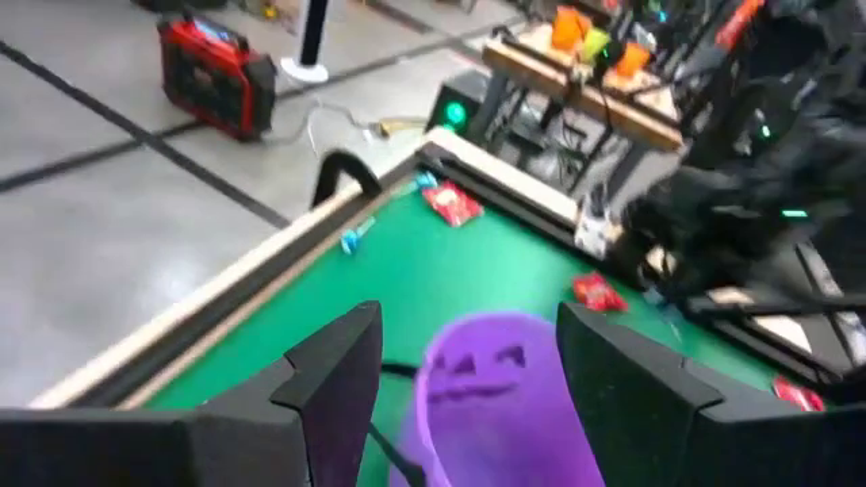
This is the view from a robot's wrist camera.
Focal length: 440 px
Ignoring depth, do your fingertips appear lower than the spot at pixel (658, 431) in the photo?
no

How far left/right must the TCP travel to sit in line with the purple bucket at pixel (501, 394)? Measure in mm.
48 to the right

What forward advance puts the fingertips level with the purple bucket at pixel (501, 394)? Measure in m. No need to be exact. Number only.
0.23

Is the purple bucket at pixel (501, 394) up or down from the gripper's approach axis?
down

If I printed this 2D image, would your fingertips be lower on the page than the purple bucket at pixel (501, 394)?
no

